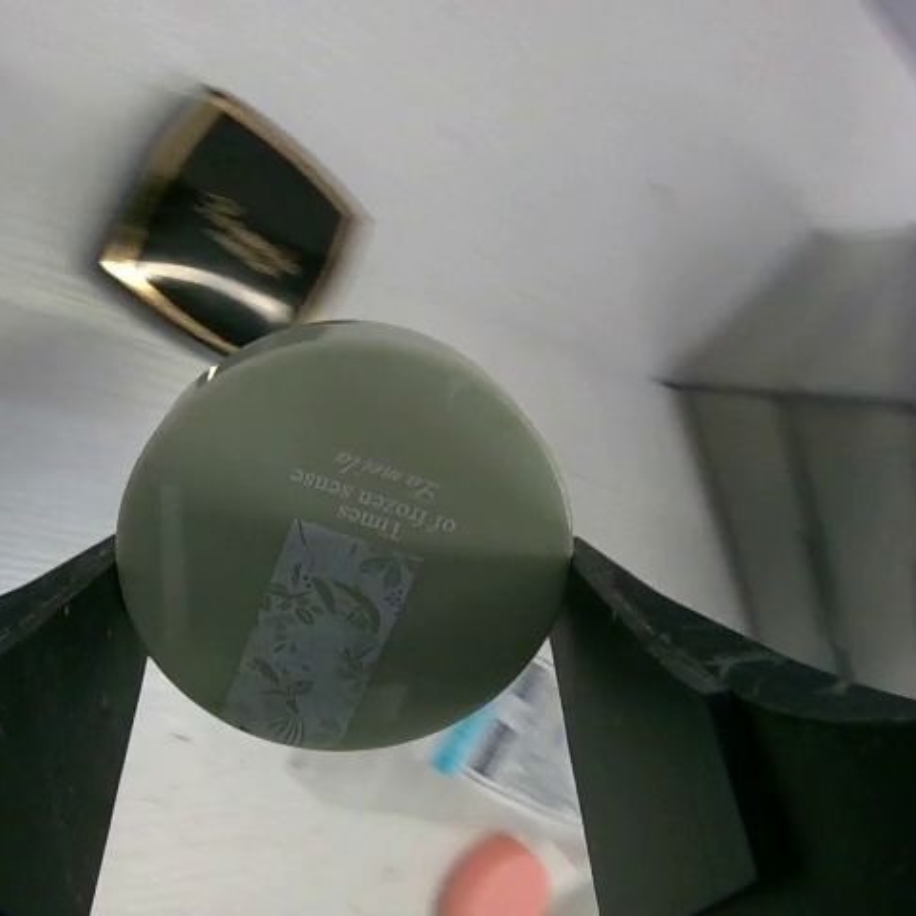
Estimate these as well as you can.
Q: Point to a round olive-green case. If it isn't there, say null.
A: (346,535)
Q: Please check if the black gold-rimmed compact's width goes beyond 3cm. If it isn't there, say null.
A: yes
